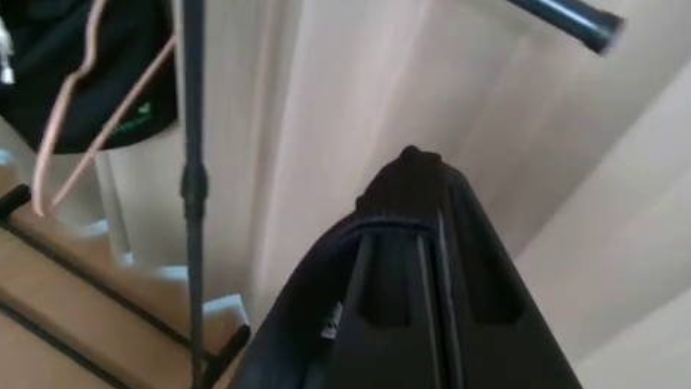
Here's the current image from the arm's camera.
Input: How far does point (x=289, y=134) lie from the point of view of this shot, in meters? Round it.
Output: I'd estimate 0.71 meters.
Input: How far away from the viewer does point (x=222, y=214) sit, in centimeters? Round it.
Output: The camera is 105 centimeters from point (x=222, y=214).
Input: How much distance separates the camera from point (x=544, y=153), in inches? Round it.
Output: I'd estimate 22 inches.
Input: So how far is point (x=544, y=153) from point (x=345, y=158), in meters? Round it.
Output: Looks like 0.32 meters.
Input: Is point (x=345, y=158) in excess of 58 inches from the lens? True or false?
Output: false
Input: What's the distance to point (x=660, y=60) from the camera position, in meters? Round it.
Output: I'd say 0.42 meters.
